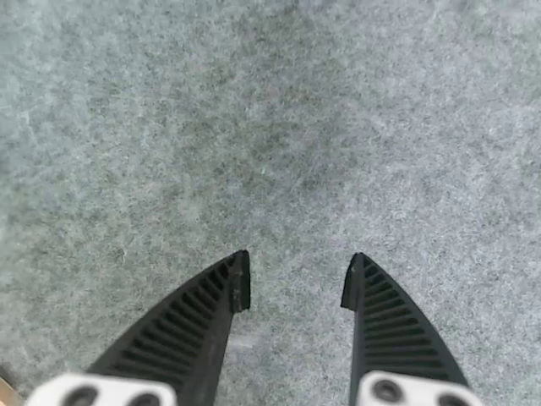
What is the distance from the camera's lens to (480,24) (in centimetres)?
18.3

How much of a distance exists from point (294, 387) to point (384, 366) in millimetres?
117

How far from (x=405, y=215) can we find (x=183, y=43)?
13.2cm

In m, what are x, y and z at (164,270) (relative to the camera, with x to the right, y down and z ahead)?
(-0.048, 0.034, 0.182)

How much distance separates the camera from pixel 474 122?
0.185 m

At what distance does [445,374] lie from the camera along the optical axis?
0.263ft

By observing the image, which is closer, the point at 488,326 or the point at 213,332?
the point at 213,332

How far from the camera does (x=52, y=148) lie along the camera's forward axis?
0.586 feet

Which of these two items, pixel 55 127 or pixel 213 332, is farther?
pixel 55 127

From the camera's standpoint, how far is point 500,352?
0.189 m

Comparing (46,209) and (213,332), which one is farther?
(46,209)

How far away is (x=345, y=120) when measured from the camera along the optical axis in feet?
0.601

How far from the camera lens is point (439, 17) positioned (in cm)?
18.2

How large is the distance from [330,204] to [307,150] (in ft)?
0.091

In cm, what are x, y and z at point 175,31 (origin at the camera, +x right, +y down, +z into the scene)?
(-4.2, -7.7, 17.9)

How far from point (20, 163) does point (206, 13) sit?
0.363ft

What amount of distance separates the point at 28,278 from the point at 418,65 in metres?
0.209

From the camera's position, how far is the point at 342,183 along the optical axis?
0.604 feet

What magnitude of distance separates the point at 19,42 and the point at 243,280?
154 mm

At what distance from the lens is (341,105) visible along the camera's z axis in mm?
183

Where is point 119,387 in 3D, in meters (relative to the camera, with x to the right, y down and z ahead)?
(-0.028, 0.036, 0.073)
